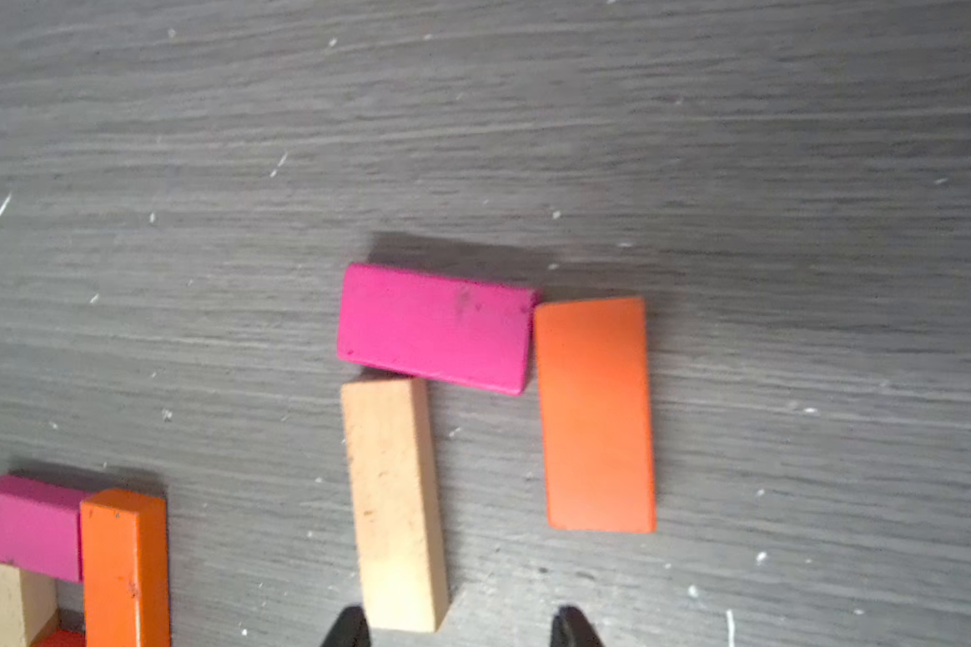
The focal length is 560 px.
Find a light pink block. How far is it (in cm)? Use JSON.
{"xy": [24, 511], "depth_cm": 22.2}
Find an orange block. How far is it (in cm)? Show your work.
Location: (591, 355)
Opposite edges: (588, 301), (601, 529)
Size in pixels = sqrt((601 - 588)**2 + (529 - 301)**2) = 228 px
Real size ~ 5.9 cm
Distance from the camera = focal length * real size / size in pixels = 560 * 5.9 / 228 = 14.5 cm
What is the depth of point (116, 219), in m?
0.216
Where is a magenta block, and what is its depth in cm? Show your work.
Location: (419, 323)
Opposite edges: (339, 314), (529, 342)
Size in pixels = sqrt((529 - 339)**2 + (342 - 314)**2) = 192 px
Real size ~ 5.9 cm
Distance from the camera = focal length * real size / size in pixels = 560 * 5.9 / 192 = 17.2 cm
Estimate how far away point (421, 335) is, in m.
0.166
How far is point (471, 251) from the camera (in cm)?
17.5
